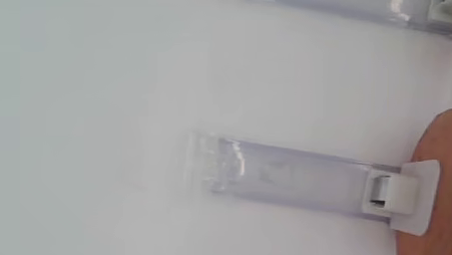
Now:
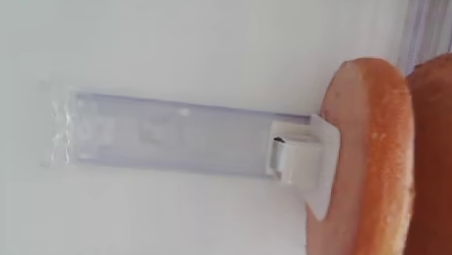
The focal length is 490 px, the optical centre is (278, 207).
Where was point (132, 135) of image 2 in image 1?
[255, 174]
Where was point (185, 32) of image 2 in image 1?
[306, 98]
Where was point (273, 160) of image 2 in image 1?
[373, 194]
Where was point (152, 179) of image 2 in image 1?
[266, 212]
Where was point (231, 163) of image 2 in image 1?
[331, 202]
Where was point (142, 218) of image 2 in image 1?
[253, 245]
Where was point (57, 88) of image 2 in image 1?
[203, 134]
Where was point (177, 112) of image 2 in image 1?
[293, 158]
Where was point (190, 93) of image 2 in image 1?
[304, 144]
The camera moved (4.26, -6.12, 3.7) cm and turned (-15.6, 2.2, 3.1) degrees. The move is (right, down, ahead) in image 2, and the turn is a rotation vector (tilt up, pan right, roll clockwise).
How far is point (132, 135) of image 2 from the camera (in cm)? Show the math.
In image 1: (255, 174)
Lens distortion: small
Without the rotation = (255, 174) rotated by (15.6, -2.2, -3.1) degrees = (228, 36)
Disparity in y = 36 - 135 = -99 px
Pixels from centre = 36 - 207 = -171 px
Depth = (focal length × move down - pixels from centre × move ahead) / disparity = (490 × (-6.12) - (-171) × 3.7) / (-99) = (-2998.8 - (-632.7)) / (-99) = -2366.1 / (-99) = 23.9 cm
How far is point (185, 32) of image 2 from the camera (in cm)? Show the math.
In image 1: (306, 98)
Lens distortion: small
Without the rotation = (306, 98) rotated by (15.6, -2.2, -3.1) degrees = (279, -56)
Disparity in x = 279 - 185 = 94 px
Pixels from centre = 279 - 278 = 1 px
Depth = (focal length × move right - pixels from centre × move ahead) / disparity = (490 × 4.26 - 1 × 3.7) / 94 = (2087.4 - 3.7) / 94 = 2083.7 / 94 = 22.2 cm
